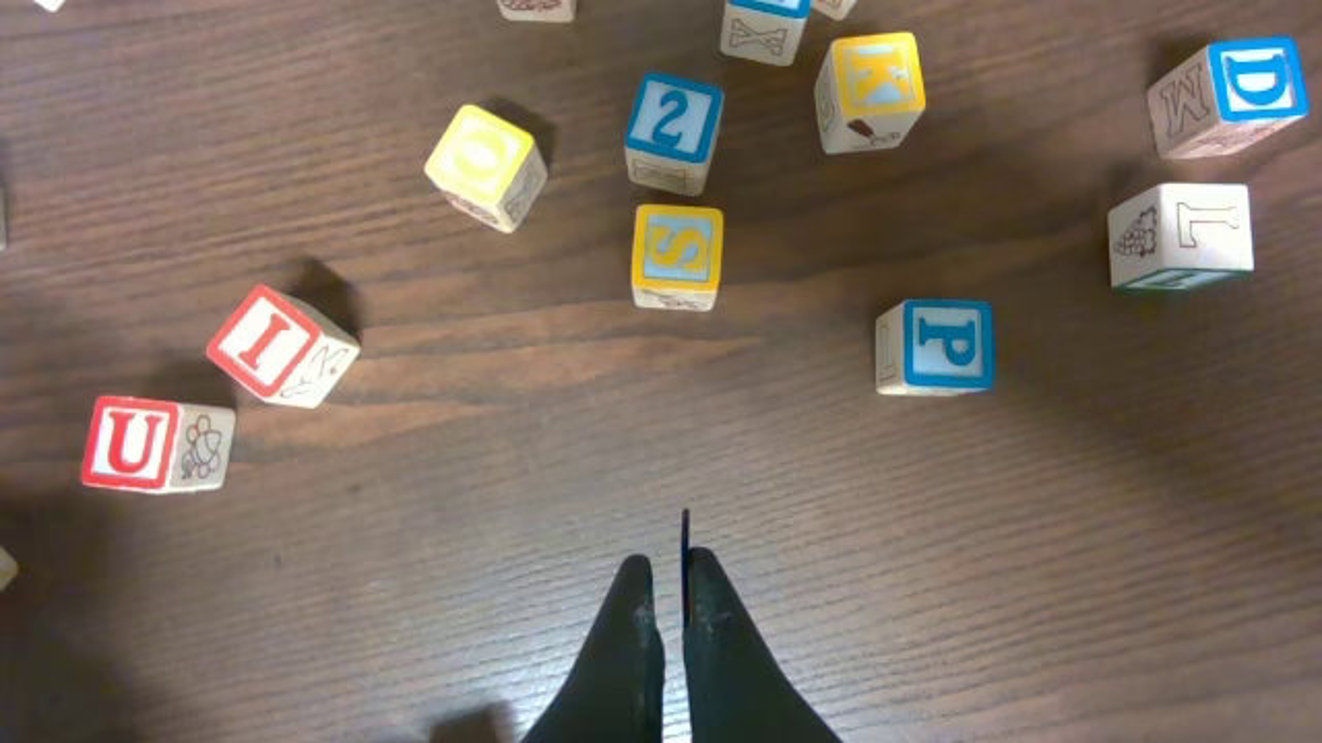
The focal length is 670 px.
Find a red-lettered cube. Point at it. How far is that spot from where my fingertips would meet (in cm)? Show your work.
Where the fingertips would meet: pixel (653, 614), depth ≈ 9.5 cm
Red-lettered cube: pixel (281, 349), depth ≈ 22.3 cm
Forward = object depth − fingertip depth = 22.3 − 9.5 = 12.8 cm
Right of the fingertips ≈ -12.4 cm
Down from the fingertips ≈ -4.1 cm
Distance = √(forward² + right² + down²) = √(12.8² + (-12.4)² + (-4.1)²) = 18.3 cm
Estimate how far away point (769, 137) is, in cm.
26.5
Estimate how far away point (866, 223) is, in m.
0.260
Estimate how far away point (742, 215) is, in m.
0.261
